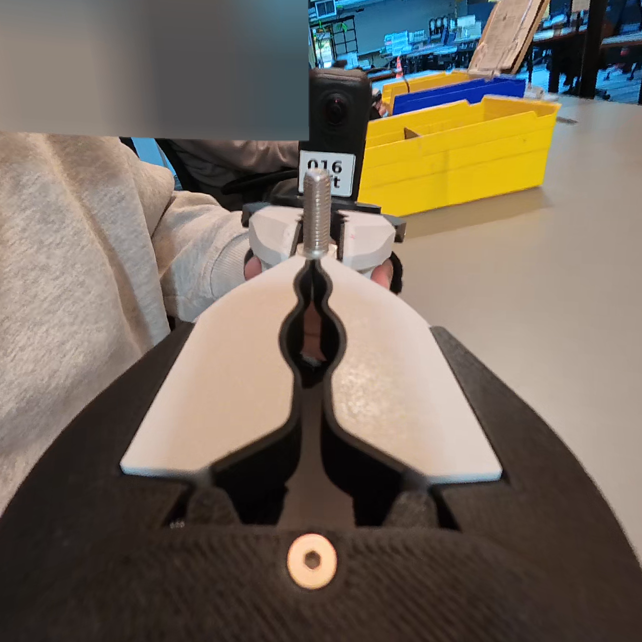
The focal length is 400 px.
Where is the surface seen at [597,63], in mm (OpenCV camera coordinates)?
(961, -899, 1331)

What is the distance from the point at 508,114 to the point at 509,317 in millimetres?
423

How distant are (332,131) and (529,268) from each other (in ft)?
0.788

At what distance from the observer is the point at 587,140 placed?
0.692 m

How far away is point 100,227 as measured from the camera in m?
0.282

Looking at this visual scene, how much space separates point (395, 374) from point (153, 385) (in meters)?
0.049

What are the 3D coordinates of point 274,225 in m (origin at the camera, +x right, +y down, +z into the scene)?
(-0.020, -0.042, 0.168)

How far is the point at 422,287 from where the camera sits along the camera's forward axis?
39.0 centimetres

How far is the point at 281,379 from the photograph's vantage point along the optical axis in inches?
3.26

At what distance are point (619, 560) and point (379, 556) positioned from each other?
3.4cm

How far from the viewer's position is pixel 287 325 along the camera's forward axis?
9.7 centimetres

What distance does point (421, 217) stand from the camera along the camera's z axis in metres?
0.537

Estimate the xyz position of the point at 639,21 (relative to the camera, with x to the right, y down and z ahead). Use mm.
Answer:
(2995, -2817, 3565)

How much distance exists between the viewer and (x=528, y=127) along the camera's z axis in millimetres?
486

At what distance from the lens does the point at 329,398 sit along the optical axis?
0.080 meters

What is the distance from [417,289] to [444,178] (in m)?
0.216

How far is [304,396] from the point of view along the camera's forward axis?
29.5 centimetres
